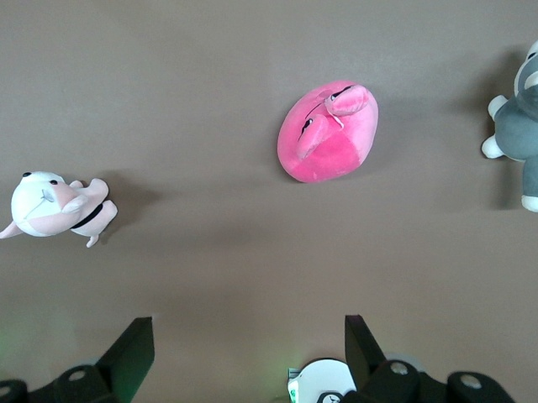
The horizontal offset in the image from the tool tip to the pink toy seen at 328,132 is 9.7cm to the right.
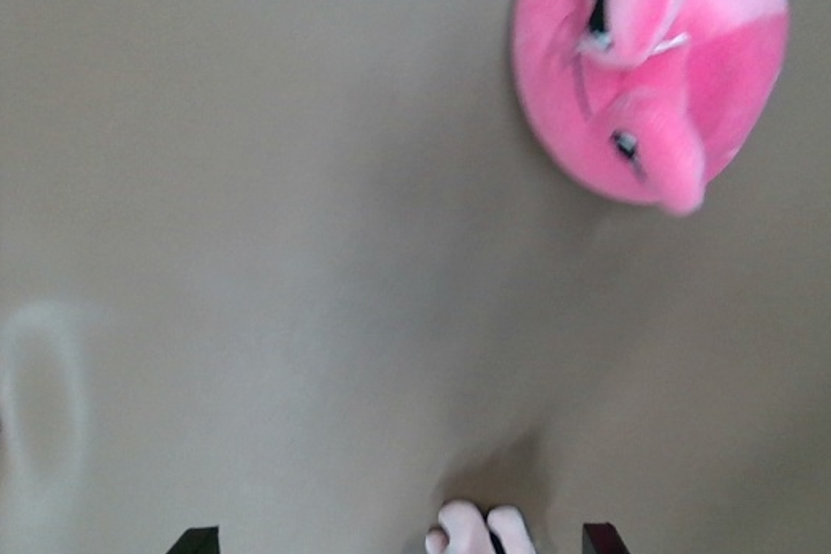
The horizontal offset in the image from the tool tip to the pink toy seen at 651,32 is 10.2cm to the right.
